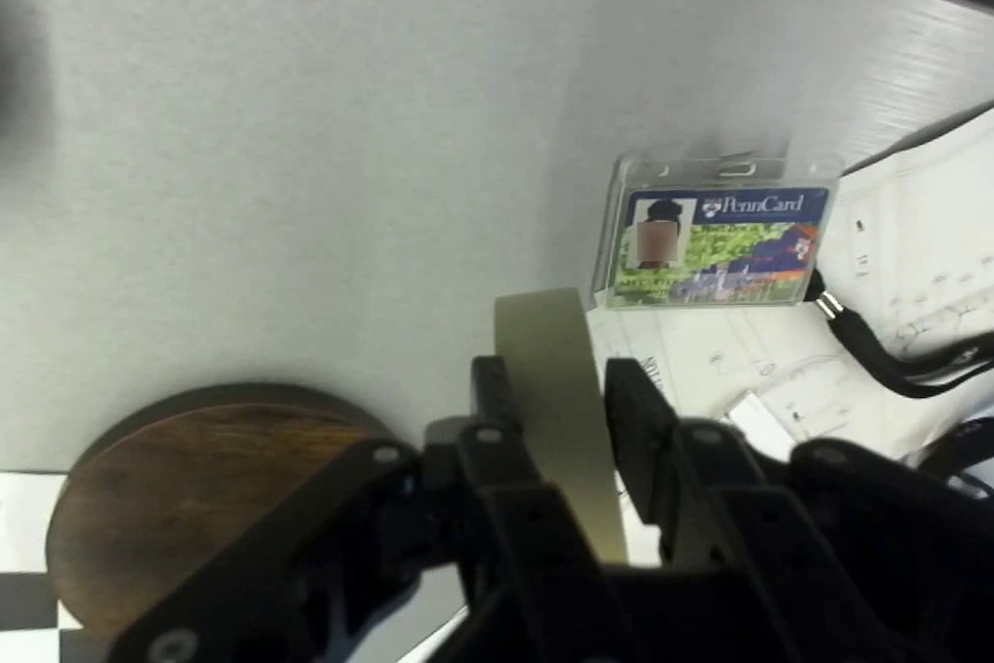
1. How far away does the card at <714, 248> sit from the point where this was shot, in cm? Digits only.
31.2
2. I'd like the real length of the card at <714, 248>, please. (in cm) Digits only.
9.1
